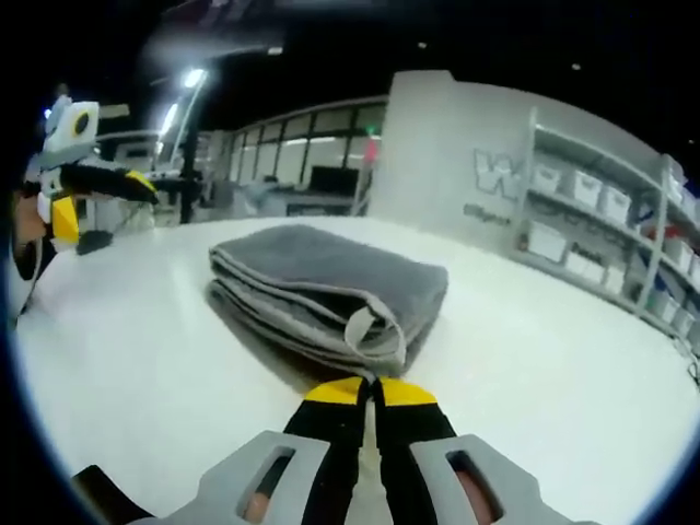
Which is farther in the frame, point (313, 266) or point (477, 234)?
point (477, 234)

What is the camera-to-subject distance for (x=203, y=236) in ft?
1.187

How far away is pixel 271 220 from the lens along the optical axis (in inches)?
23.01

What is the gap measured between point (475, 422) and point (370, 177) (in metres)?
2.722

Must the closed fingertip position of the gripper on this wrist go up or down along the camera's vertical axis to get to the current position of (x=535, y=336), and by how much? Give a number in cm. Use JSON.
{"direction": "down", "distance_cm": 2.5}

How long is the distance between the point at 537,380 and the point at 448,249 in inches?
20.47

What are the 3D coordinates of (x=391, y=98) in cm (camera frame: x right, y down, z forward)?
(32.1, -210.8, 223.1)

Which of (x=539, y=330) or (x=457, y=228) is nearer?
(x=539, y=330)

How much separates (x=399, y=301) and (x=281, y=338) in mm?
76

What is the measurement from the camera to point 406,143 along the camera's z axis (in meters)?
2.306

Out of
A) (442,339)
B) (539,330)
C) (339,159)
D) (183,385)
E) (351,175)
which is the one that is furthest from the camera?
(339,159)

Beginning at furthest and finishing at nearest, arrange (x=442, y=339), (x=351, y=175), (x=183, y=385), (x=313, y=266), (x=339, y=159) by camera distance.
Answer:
1. (x=339, y=159)
2. (x=351, y=175)
3. (x=442, y=339)
4. (x=313, y=266)
5. (x=183, y=385)

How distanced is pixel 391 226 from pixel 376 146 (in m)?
2.080

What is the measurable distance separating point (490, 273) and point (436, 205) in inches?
85.38

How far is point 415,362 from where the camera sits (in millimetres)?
165

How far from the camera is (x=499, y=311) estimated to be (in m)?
0.283

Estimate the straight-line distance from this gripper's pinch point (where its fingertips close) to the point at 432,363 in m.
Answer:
0.060

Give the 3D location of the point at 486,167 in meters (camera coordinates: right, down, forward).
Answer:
(1.305, -1.122, 2.064)

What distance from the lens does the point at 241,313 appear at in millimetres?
153

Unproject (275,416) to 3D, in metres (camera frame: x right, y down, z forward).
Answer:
(-0.048, 0.077, 0.100)

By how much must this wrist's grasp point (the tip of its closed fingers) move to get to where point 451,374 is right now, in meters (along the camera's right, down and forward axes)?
(0.055, 0.022, 0.028)

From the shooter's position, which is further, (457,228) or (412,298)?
(457,228)

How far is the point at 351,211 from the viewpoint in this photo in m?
2.662

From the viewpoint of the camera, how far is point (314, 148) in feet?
12.284

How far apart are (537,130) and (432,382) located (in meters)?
2.150

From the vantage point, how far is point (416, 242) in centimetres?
65.3

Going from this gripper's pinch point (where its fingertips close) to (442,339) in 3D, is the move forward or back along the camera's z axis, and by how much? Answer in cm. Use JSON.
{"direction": "forward", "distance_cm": 7.3}
